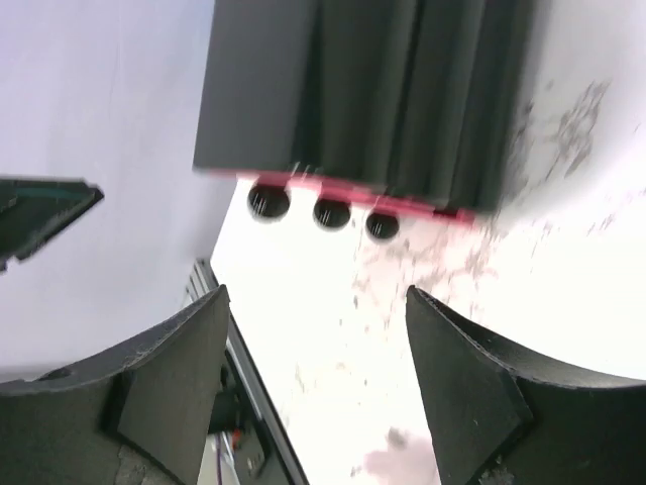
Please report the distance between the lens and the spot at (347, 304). Around 43.4 centimetres.
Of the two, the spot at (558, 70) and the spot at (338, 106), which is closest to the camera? The spot at (338, 106).
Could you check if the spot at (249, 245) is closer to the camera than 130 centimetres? Yes.
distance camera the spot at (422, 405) Around 34.7 centimetres.
